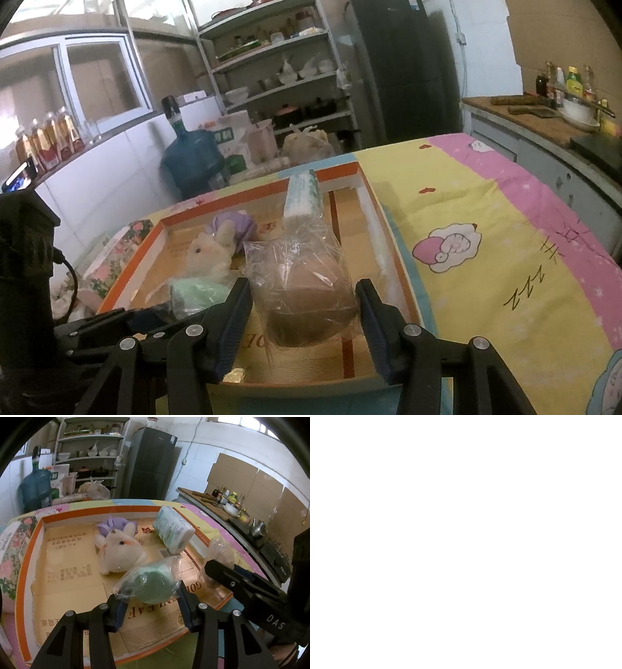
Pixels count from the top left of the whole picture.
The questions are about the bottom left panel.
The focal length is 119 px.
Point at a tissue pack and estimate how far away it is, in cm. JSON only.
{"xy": [172, 529], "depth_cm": 18.0}
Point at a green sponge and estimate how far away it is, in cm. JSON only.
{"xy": [153, 585], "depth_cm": 9.3}
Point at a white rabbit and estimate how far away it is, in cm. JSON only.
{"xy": [120, 552], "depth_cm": 12.7}
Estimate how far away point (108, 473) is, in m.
1.450
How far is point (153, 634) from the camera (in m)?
0.103
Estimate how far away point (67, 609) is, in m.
0.092
